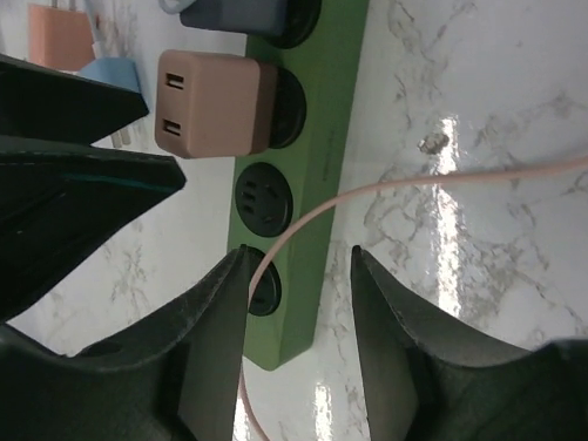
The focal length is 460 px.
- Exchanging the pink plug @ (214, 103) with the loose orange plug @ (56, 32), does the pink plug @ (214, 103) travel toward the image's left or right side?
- left
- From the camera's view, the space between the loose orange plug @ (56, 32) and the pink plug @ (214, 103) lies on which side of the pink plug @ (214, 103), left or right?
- left
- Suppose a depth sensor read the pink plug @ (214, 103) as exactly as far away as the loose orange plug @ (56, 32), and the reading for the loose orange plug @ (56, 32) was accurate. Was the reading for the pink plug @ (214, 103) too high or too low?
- too high
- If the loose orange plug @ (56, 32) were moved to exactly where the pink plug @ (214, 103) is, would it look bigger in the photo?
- yes
